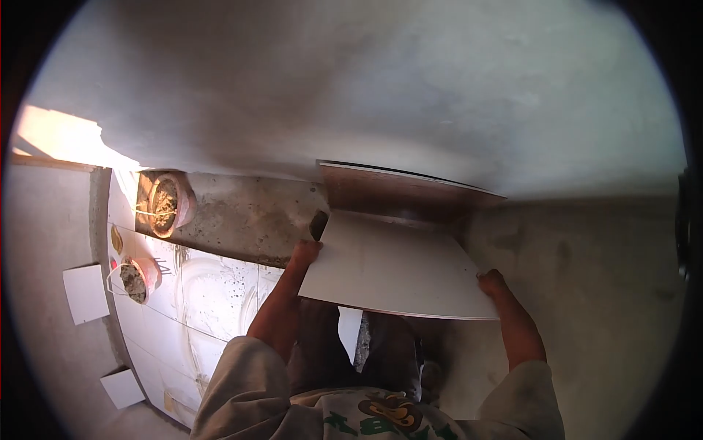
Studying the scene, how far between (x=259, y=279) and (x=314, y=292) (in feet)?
2.219

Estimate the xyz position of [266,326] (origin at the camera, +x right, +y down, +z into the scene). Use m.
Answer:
(-0.148, 0.176, 0.342)

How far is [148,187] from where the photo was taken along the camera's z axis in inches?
39.58

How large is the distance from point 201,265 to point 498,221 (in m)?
1.380

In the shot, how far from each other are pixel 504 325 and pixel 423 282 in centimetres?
22.6

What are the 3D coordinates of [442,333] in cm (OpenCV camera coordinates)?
(49.4, 58.8, 104.7)

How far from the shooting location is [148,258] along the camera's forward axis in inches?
36.96

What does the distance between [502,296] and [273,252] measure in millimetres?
933

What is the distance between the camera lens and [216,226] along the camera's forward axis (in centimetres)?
100.1

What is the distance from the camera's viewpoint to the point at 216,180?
39.17 inches

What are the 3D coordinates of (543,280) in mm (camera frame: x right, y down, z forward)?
(546, 157, 450)

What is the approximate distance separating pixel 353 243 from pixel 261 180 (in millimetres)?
615

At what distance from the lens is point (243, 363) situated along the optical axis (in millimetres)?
224

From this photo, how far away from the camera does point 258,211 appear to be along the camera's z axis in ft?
3.263

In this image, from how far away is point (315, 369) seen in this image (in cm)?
48.3

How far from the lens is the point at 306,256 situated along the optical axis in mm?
493

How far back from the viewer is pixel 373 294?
44.3 cm
